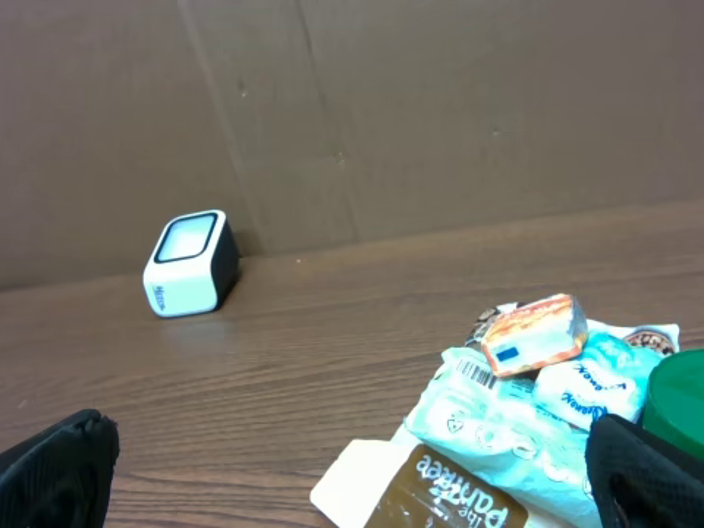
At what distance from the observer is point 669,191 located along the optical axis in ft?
1.800

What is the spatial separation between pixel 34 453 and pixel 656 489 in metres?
0.097

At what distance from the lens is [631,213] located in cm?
54.1

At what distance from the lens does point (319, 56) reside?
21.92 inches

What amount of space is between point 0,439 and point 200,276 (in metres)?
0.238

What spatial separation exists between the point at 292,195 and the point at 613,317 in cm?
42.1

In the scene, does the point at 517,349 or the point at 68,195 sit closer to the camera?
the point at 517,349

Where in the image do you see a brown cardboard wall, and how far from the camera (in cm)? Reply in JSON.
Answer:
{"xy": [484, 101], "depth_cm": 54.5}

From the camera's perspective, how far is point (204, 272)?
554mm

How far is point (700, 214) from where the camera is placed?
500 mm

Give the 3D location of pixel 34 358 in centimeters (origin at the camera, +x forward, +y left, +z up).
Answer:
(57.4, 38.1, -11.4)

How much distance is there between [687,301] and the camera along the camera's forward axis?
0.382m

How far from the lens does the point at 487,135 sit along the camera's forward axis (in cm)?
56.2

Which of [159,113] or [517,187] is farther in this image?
[159,113]

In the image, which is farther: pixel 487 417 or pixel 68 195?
pixel 68 195

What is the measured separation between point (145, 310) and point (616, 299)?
1.783 ft

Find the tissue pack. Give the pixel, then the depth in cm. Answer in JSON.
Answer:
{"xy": [512, 418], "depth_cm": 24.9}

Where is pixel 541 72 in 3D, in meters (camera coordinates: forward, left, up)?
(0.519, -0.211, 0.212)

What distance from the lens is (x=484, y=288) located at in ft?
1.559
